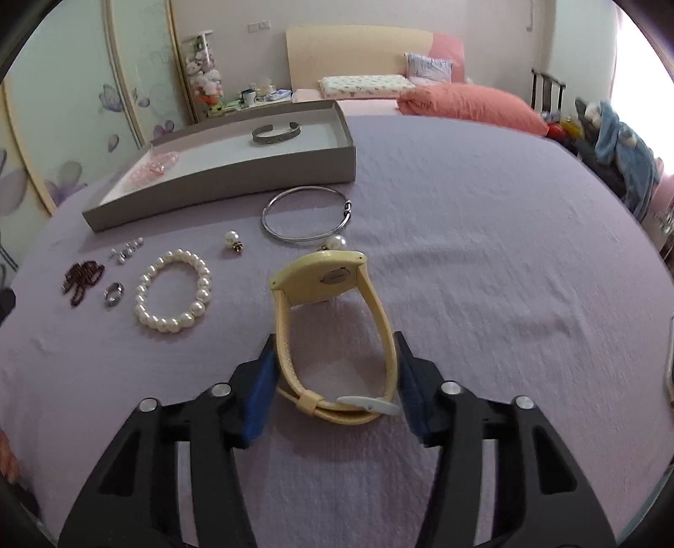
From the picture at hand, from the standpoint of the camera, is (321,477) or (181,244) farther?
(181,244)

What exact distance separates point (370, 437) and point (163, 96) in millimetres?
2130

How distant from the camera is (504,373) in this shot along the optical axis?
0.361ft

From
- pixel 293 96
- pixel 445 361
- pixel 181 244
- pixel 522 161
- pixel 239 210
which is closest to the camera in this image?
pixel 445 361

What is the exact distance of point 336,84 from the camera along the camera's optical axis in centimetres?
144.4

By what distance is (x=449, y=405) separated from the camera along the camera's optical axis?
68mm

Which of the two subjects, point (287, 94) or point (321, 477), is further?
point (287, 94)

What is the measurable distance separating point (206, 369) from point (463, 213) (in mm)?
214

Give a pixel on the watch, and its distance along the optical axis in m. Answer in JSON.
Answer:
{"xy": [333, 295], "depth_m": 0.132}

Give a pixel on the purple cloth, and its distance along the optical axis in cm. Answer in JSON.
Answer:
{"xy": [485, 261], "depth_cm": 15.9}

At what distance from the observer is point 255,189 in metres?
0.22

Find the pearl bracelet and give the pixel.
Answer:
(173, 291)

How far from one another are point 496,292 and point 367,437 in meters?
0.12

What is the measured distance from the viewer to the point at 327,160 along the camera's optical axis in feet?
0.66

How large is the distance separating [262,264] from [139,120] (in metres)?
1.66

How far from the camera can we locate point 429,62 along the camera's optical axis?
146.3 centimetres

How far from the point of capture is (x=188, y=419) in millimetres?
61

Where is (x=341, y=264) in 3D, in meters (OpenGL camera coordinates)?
(0.002, 0.004, -0.114)

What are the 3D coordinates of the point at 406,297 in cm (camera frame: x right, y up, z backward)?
(4.0, -1.3, -14.5)

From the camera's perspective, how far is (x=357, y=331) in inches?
5.26
